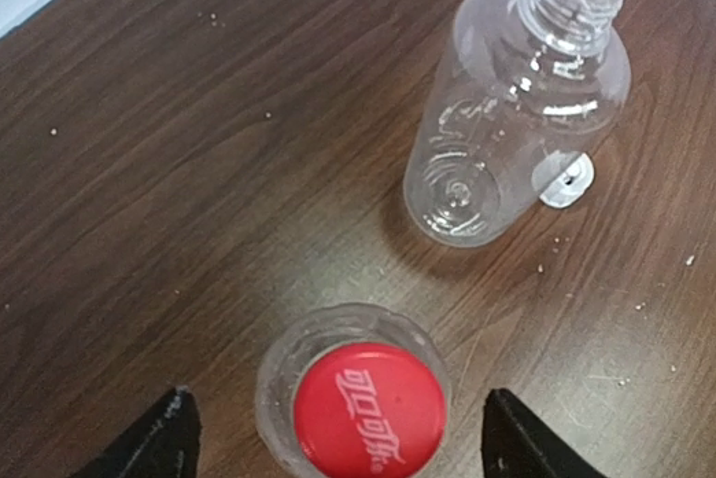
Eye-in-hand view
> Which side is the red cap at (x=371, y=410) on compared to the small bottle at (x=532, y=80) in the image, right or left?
left
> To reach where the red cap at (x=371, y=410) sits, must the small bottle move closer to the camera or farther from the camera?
closer
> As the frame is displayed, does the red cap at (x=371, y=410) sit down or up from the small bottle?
down
